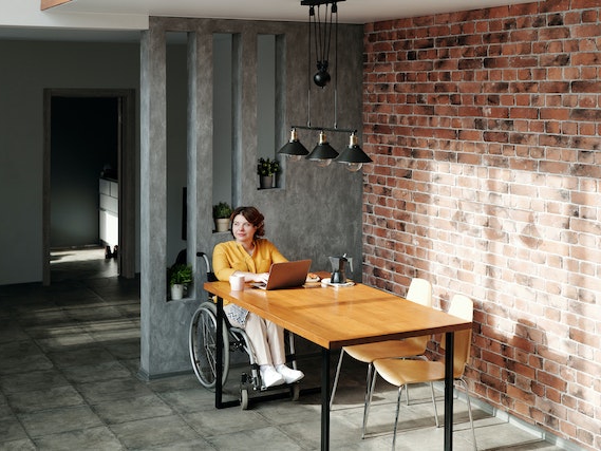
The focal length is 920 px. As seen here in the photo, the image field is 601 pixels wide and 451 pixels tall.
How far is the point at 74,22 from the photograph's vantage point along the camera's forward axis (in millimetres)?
6069

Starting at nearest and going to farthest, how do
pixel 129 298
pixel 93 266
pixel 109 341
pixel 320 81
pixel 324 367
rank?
pixel 324 367
pixel 320 81
pixel 109 341
pixel 129 298
pixel 93 266

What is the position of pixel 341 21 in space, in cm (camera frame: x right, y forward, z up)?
(30, 666, 147)

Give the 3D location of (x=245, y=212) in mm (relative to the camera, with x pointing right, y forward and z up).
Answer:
(-357, 6010, 82)

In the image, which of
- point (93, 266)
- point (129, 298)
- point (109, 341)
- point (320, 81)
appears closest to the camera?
point (320, 81)

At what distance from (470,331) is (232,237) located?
2145mm

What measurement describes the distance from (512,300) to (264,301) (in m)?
1.47

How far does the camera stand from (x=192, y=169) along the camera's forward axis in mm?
6410

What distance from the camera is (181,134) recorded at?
404 inches

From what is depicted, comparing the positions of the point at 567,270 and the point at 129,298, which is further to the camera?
the point at 129,298

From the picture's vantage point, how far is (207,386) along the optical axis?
6.19 m

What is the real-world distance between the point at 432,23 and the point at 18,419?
3.61m

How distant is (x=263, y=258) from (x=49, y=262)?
4.40 m

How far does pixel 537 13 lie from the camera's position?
16.8 feet

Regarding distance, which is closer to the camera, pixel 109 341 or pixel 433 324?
pixel 433 324

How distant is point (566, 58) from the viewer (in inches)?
193

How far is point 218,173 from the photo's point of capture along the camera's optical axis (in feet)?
30.6

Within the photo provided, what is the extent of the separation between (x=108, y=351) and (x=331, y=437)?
8.22 ft

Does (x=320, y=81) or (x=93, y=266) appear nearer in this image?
(x=320, y=81)

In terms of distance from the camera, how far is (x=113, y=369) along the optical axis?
6.69m

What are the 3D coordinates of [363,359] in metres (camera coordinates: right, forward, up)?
(0.37, 5.34, -0.78)

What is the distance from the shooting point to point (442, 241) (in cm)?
608

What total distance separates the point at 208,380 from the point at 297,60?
234 cm
